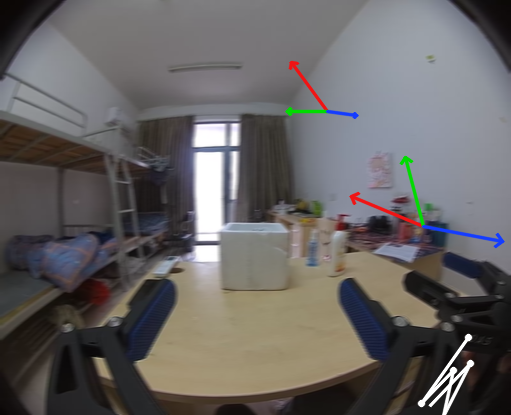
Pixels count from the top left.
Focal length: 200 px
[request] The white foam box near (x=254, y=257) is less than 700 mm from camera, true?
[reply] Yes
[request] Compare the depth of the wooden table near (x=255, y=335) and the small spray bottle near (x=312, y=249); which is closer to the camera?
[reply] The wooden table
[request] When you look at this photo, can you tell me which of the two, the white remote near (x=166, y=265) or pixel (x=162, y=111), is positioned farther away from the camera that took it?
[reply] Pixel (x=162, y=111)
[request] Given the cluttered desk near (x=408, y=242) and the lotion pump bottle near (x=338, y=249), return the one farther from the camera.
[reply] The cluttered desk
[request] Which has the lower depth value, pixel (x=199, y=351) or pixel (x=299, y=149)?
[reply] Pixel (x=199, y=351)
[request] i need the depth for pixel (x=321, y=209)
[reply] About 2696 mm
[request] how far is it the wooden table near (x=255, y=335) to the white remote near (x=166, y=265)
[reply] About 432 mm
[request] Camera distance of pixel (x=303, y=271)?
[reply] About 651 mm
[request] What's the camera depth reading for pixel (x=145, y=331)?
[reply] About 70 mm
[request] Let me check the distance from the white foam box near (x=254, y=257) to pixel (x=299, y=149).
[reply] About 3422 mm
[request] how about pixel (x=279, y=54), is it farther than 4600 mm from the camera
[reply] No
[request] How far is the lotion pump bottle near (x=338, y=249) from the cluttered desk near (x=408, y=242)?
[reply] About 779 mm
